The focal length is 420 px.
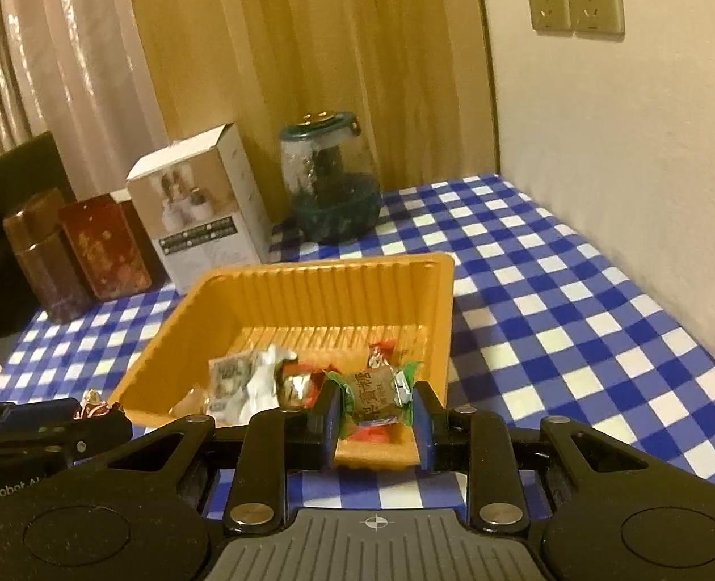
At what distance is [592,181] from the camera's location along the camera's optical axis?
0.43m

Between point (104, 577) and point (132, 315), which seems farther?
point (132, 315)

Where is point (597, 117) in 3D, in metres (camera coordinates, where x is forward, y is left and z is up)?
(0.379, -0.257, 0.188)

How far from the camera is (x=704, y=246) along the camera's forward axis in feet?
0.90

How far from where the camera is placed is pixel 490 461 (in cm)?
7.1

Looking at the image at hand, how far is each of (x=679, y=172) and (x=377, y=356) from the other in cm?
31.9

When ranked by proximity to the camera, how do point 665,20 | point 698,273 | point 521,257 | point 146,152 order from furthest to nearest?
point 146,152, point 521,257, point 698,273, point 665,20

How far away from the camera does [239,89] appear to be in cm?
55.5

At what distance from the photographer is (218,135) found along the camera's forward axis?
0.49 meters

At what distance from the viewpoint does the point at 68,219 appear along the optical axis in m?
0.51

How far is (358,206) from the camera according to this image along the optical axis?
1.807ft

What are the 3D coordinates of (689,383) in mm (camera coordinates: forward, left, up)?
(268, -276, -79)

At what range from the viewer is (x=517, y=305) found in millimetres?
406

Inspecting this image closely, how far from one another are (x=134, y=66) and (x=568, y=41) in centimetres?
141.0

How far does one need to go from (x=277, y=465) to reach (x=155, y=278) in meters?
0.60

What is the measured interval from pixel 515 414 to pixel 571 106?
0.36m

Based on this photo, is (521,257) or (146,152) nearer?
(521,257)

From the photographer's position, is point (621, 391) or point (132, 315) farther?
point (132, 315)

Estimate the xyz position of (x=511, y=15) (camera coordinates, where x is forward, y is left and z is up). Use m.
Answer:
(0.470, -0.209, 0.382)

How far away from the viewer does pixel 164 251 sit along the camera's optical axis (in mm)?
528

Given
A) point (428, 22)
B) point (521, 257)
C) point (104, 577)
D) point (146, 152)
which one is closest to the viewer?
point (104, 577)

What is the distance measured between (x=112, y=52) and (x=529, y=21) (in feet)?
4.57

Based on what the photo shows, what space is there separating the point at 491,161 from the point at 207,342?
1.748ft
